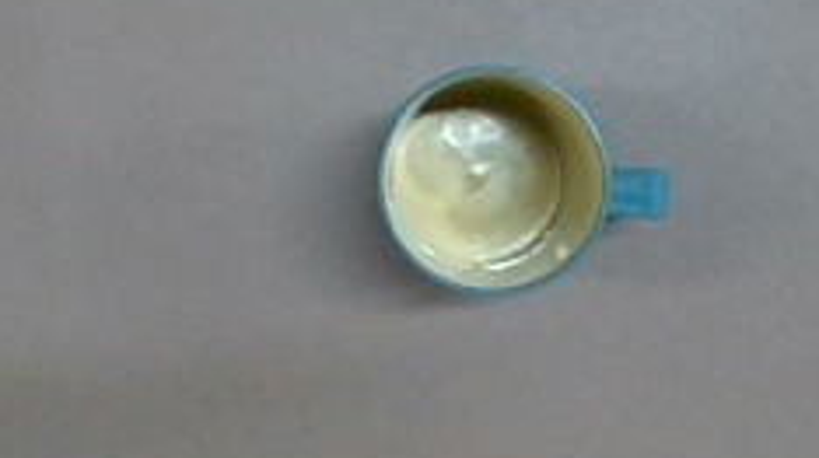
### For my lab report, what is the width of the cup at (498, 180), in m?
Approximately 0.092 m.

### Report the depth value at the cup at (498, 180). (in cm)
56.5 cm.

